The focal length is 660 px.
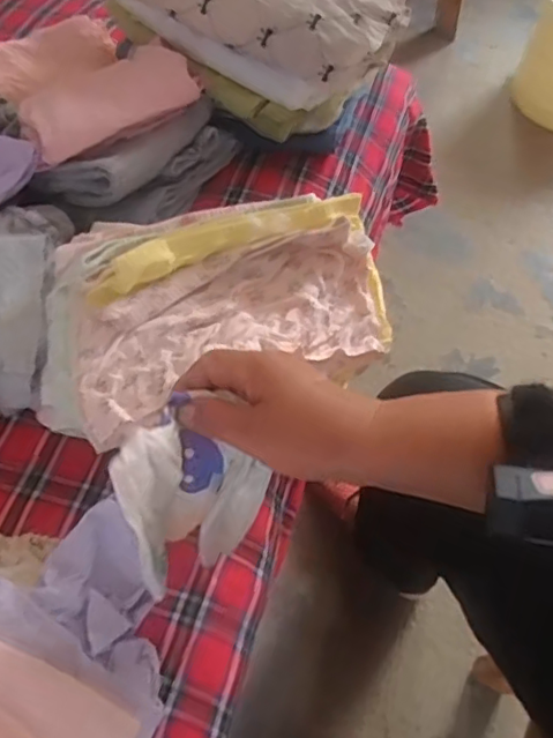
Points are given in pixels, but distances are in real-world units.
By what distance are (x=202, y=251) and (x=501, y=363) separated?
76.8cm

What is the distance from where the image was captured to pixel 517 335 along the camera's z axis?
117.3 cm

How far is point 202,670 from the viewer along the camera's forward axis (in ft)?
1.558

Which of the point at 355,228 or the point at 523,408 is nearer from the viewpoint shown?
the point at 523,408

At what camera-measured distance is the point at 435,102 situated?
1.545m

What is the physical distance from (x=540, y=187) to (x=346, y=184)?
2.745 ft

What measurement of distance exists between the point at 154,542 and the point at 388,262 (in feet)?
3.040

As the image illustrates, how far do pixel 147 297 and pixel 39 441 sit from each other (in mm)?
143

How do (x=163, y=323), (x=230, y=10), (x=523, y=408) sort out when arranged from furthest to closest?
1. (x=230, y=10)
2. (x=163, y=323)
3. (x=523, y=408)

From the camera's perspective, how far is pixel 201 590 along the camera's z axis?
1.633 feet

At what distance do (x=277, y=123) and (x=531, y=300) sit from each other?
76.4 centimetres

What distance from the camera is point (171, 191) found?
2.058ft

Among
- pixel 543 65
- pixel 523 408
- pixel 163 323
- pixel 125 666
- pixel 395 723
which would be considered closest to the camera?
pixel 523 408

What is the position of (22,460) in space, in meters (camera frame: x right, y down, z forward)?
(-0.195, 0.066, 0.541)

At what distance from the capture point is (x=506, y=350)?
45.65 inches

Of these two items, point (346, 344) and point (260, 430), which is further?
point (346, 344)

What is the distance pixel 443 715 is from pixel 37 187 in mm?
804

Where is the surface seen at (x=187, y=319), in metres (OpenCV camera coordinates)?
(-0.068, -0.040, 0.510)

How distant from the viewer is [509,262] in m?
1.241

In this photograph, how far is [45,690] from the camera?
16.99 inches

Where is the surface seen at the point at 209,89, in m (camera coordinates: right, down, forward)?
(-0.067, -0.276, 0.623)

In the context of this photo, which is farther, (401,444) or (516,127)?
(516,127)

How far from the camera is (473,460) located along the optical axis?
355 millimetres
